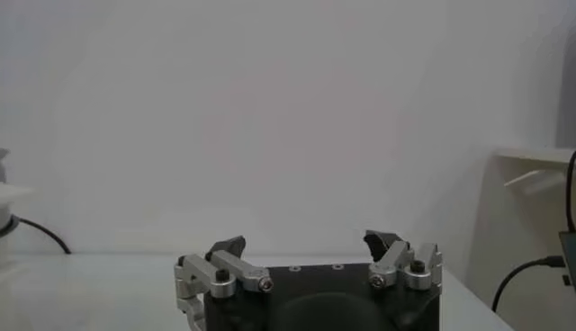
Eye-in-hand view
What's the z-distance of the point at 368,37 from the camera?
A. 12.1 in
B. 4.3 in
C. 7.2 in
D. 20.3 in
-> D
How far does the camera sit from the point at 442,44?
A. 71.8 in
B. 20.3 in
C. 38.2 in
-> B
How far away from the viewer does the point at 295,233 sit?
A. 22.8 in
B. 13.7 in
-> A
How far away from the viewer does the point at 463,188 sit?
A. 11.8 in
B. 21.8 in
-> B
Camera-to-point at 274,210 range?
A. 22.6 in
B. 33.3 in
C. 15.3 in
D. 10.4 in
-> A
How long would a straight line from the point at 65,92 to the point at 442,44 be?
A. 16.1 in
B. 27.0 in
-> B
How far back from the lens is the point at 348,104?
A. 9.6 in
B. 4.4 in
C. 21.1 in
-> C
